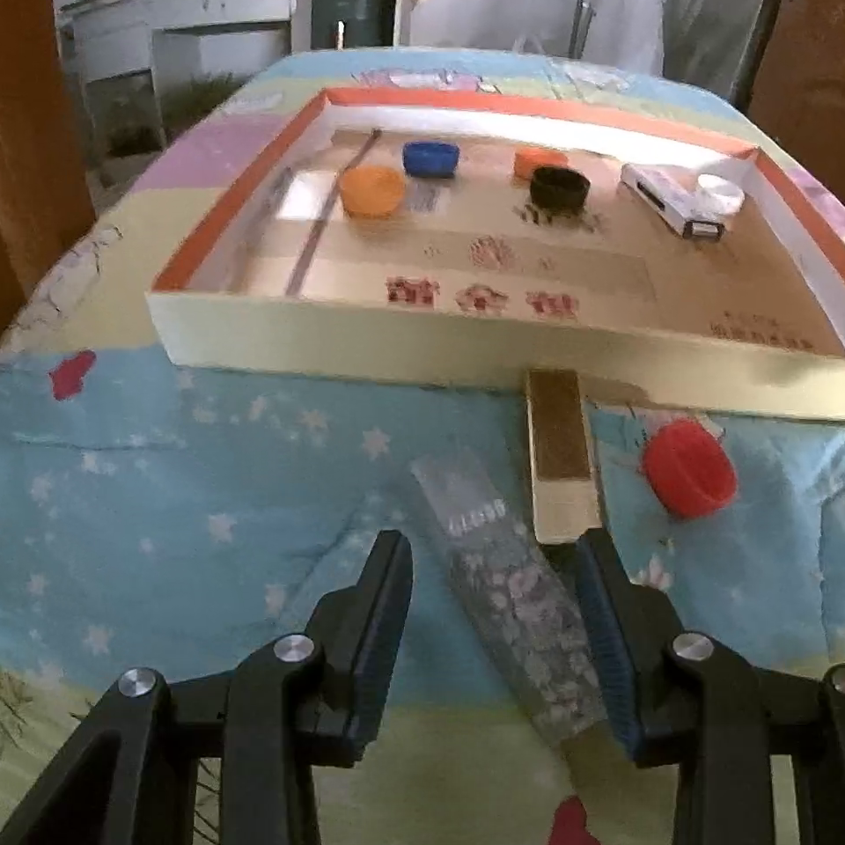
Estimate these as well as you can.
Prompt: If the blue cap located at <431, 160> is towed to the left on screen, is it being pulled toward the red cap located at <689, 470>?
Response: no

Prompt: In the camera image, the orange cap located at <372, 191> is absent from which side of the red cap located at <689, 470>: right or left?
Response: right

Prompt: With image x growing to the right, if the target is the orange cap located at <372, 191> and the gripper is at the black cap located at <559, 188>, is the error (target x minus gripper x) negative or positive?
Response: negative

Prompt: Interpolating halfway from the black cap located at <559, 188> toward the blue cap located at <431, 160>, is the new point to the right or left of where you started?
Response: left

